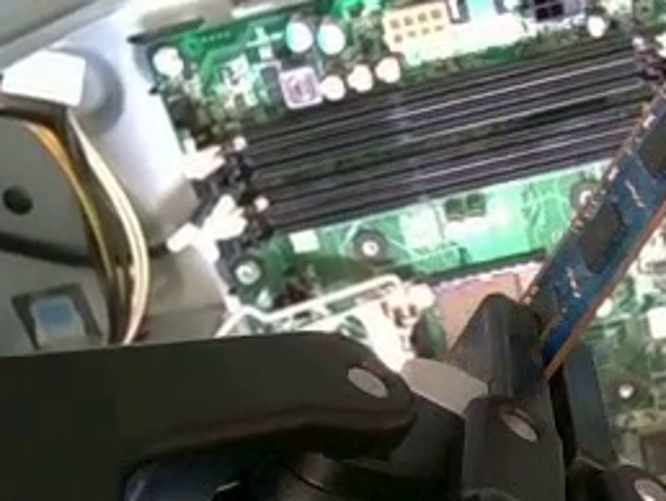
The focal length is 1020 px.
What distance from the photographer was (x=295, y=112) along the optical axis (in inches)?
13.31

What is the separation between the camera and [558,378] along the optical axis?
144 mm

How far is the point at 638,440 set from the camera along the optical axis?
0.367m

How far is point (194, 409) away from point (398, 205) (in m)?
0.253

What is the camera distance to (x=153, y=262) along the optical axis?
1.232 feet

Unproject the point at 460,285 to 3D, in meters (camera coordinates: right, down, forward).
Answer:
(0.044, 0.012, 0.351)

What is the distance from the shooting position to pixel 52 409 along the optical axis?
85 mm

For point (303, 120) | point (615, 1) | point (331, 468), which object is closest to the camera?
point (331, 468)

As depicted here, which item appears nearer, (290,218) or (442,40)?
(442,40)

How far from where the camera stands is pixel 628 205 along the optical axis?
143 millimetres

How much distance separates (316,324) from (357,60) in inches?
3.56

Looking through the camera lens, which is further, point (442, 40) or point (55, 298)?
point (55, 298)

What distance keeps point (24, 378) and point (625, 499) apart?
0.067m

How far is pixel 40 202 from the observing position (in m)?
0.373

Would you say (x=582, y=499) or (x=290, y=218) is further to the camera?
(x=290, y=218)

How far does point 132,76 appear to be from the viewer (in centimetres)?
35.3

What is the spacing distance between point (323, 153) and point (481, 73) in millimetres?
56

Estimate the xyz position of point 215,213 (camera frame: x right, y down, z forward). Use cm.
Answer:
(-3.7, -1.1, 34.6)

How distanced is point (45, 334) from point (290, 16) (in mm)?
152

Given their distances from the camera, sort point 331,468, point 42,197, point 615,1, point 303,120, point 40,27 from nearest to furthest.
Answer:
1. point 331,468
2. point 40,27
3. point 615,1
4. point 303,120
5. point 42,197

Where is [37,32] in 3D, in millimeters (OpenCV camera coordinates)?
(-68, -50, 263)

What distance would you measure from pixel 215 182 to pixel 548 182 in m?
0.107

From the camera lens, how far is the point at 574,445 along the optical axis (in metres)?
0.130
